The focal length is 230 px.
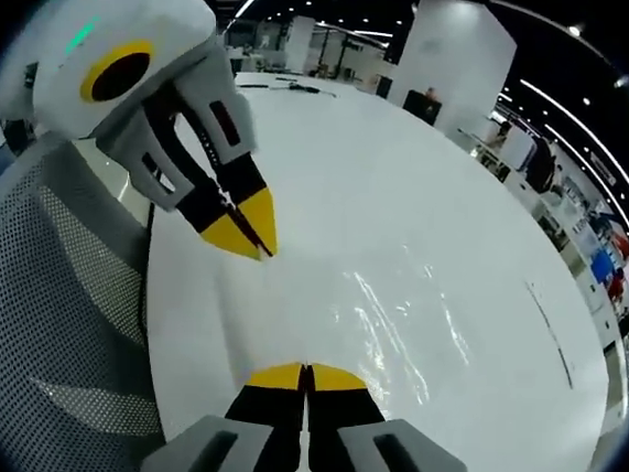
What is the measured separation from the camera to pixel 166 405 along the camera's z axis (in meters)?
0.107

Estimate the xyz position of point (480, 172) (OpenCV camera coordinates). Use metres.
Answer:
(0.693, -0.273, 0.760)

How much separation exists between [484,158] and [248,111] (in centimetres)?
409.5

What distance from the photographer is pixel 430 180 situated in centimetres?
48.0

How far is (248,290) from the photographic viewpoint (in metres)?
0.194

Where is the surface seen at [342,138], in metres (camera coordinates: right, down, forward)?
(0.066, -0.229, 0.509)

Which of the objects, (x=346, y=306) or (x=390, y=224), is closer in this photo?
(x=346, y=306)

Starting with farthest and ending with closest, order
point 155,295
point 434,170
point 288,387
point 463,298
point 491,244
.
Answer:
point 434,170 > point 491,244 > point 463,298 > point 155,295 > point 288,387

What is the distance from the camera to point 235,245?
0.457ft

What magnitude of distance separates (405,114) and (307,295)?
131.9 cm

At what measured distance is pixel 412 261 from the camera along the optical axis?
270 mm

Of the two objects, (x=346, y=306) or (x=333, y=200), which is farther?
(x=333, y=200)

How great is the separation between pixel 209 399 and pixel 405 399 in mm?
158

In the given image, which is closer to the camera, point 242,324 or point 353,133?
point 242,324

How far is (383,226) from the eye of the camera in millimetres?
305

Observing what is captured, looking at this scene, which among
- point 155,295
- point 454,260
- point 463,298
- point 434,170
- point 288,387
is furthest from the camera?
point 434,170

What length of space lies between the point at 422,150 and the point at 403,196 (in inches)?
14.99

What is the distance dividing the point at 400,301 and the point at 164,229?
264 millimetres

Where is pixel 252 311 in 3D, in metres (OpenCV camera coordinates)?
(-0.051, 0.063, 0.181)

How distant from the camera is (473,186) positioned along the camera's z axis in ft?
1.875

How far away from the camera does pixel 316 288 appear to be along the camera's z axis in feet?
0.698

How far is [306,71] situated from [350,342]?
20.207ft

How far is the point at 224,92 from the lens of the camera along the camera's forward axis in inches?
3.76
